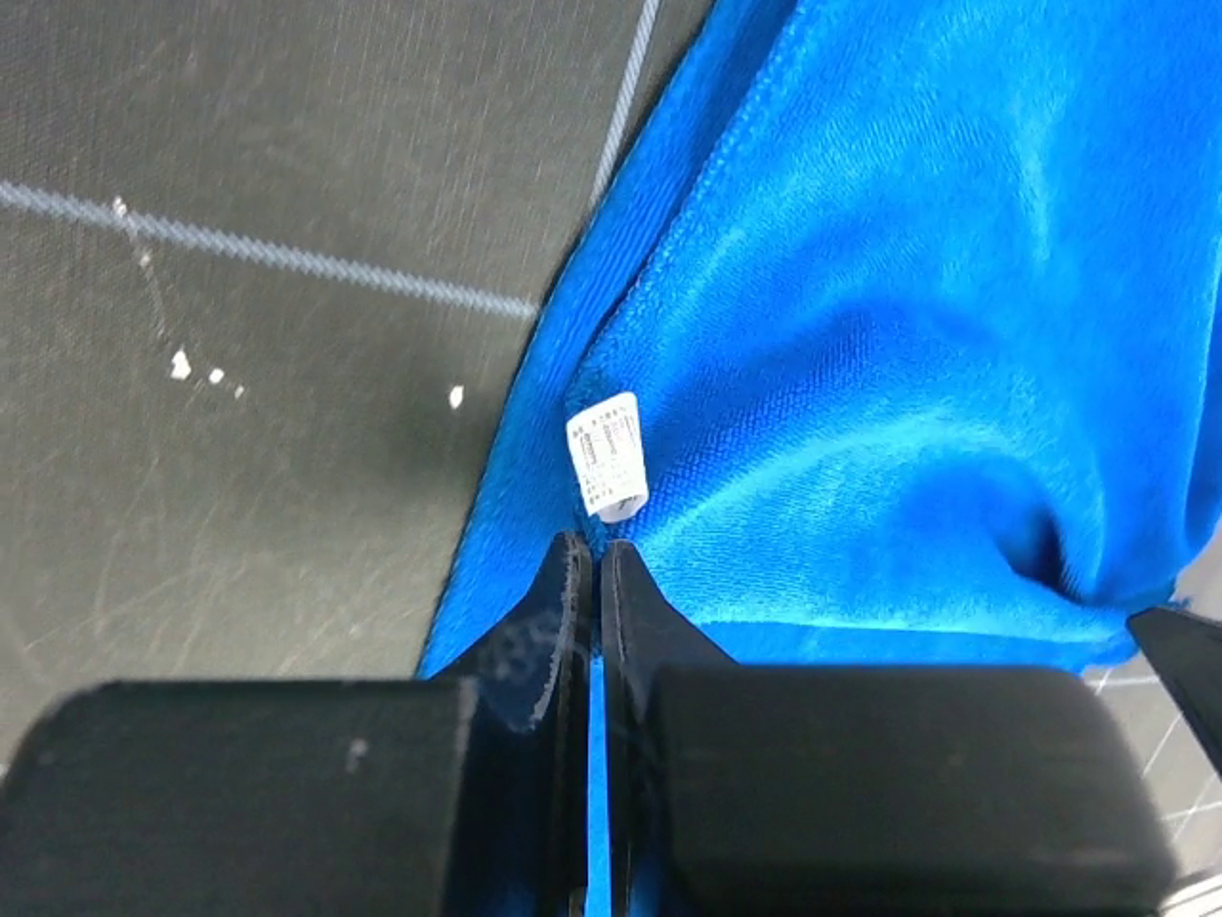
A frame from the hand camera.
The width of the small white label seen at x=604, y=434 is 1.5 cm.
Depth-wise, of the small white label seen at x=604, y=434 and the blue towel seen at x=898, y=262, the nearer is the small white label.
Taking depth into account, the small white label seen at x=604, y=434 and the blue towel seen at x=898, y=262 are 9.1 cm apart.
In real life, the small white label seen at x=604, y=434 is about 2.5 cm long.
